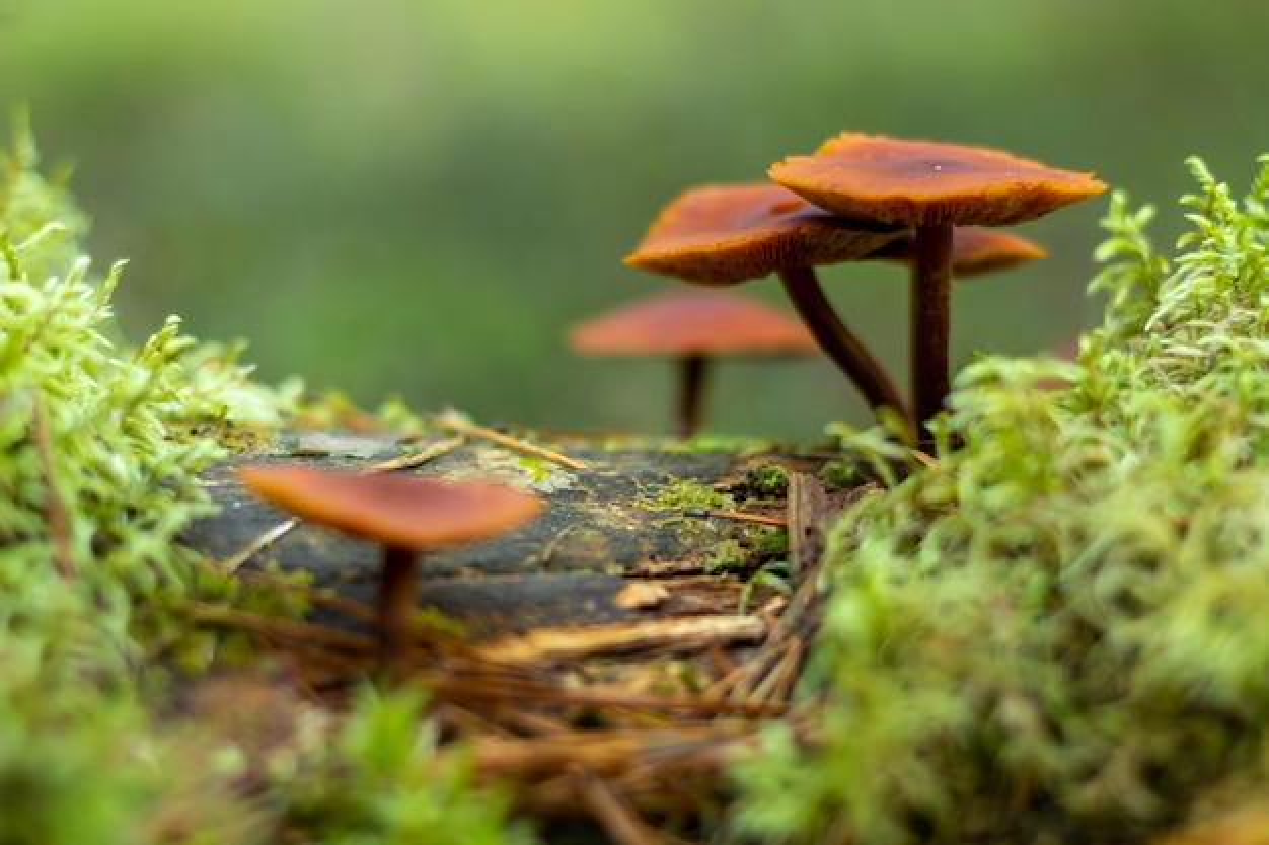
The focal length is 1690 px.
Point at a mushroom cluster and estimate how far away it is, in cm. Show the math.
Location: (868, 225)
Edge pixels: (625, 262), (1103, 189)
Apparent span = √((1103 - 625)² + (262 - 189)²) = 484 px
Real span ≈ 4.4 cm
Depth = focal length · real span / apparent span = 1690 · 4.4 / 484 = 15.4 cm
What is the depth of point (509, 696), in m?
0.12
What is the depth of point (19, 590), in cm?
11.1
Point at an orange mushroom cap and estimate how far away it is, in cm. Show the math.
Location: (927, 181)
Edge pixels: (769, 173), (1105, 189)
Apparent span = √((1105 - 769)² + (189 - 173)²) = 336 px
Real span ≈ 2.9 cm
Depth = focal length · real span / apparent span = 1690 · 2.9 / 336 = 14.6 cm
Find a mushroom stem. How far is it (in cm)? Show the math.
Location: (931, 321)
Edge pixels: (921, 436), (933, 225)
Apparent span = √((933 - 921)² + (436 - 225)²) = 211 px
Real span ≈ 2.0 cm
Depth = focal length · real span / apparent span = 1690 · 2.0 / 211 = 16.0 cm
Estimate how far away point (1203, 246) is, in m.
0.14
